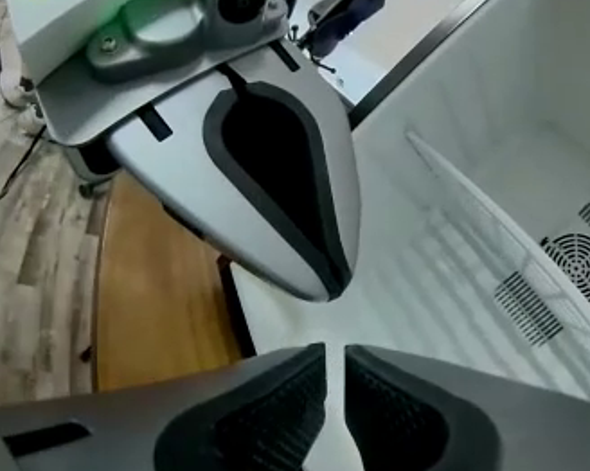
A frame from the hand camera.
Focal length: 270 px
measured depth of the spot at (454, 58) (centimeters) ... 17.5
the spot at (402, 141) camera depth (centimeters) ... 21.6
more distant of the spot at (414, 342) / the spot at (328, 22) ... spot at (328, 22)
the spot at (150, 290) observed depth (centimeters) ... 23.7
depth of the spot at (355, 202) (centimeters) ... 11.8
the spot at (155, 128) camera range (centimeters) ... 9.4
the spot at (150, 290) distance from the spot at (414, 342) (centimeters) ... 29.8
